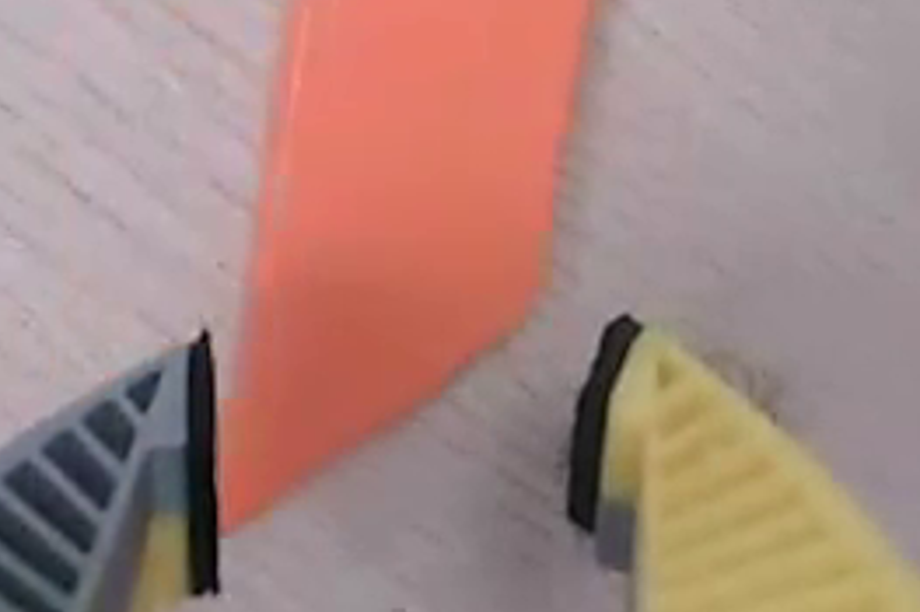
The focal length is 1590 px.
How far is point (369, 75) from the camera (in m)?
0.134
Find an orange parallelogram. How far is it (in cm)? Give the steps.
Position in the image: (418, 155)
Opposite edges: (269, 132), (553, 208)
Apparent size = √((553 - 269)² + (208 - 132)²) = 294 px
True size ≈ 2.5 cm
Depth = focal length · true size / apparent size = 1590 · 2.5 / 294 = 13.5 cm
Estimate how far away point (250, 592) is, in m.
0.145
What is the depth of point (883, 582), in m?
0.097
